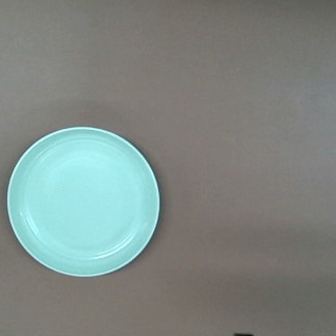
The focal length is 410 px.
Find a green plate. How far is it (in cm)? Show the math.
Position in the image: (84, 203)
Edge pixels: (7, 201), (160, 201)
Apparent size = 160 - 7 = 153 px
True size ~ 19.9 cm
Depth = focal length * true size / apparent size = 410 * 19.9 / 153 = 53.3 cm
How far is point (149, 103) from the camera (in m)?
0.543
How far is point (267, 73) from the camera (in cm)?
53.9
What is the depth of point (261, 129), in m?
0.550
